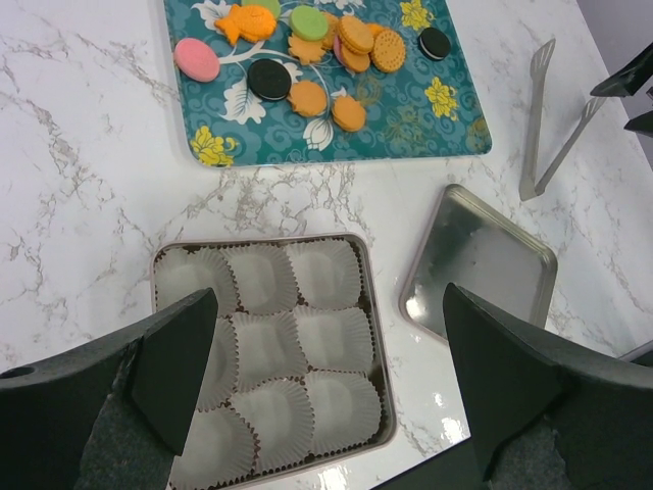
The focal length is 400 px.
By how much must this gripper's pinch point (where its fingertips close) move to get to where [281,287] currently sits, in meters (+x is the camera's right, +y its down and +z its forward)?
(-0.044, 0.018, 0.204)

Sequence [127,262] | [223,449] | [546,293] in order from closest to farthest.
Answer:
[223,449]
[127,262]
[546,293]

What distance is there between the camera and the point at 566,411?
71 millimetres

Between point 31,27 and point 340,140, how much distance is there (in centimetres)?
30.4

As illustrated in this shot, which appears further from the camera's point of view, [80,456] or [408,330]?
[408,330]

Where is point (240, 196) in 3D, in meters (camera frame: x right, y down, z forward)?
(-0.090, -0.048, 0.388)

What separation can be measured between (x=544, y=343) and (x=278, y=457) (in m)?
0.279

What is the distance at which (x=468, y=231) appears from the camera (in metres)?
0.483

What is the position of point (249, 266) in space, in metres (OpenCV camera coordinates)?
(-0.072, 0.018, 0.347)

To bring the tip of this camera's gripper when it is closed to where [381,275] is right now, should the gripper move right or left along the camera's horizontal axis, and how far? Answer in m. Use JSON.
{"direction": "right", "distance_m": 0.053}

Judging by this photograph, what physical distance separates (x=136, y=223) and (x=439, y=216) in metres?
0.323

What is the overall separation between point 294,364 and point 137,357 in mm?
259

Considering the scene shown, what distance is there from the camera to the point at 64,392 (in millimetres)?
66

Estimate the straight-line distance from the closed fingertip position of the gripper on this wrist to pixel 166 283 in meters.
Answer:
0.221

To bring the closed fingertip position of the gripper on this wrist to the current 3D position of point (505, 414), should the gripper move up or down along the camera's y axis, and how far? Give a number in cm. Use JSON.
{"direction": "down", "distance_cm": 2.3}

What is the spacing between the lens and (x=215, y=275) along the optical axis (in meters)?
0.334

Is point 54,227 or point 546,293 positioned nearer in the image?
point 54,227

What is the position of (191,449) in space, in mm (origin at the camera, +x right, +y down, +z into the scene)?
(-111, 160, 311)

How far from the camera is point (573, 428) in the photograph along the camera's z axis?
0.228 feet

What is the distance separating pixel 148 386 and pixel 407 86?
49.1cm

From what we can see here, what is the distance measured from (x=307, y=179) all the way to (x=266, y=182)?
0.044 meters

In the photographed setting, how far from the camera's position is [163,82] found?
389mm

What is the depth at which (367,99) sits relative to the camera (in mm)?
473

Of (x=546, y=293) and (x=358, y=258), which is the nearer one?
(x=358, y=258)

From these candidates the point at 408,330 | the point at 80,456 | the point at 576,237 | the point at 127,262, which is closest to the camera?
the point at 80,456

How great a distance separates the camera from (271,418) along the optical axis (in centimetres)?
33.8

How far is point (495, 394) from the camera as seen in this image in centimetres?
10.3
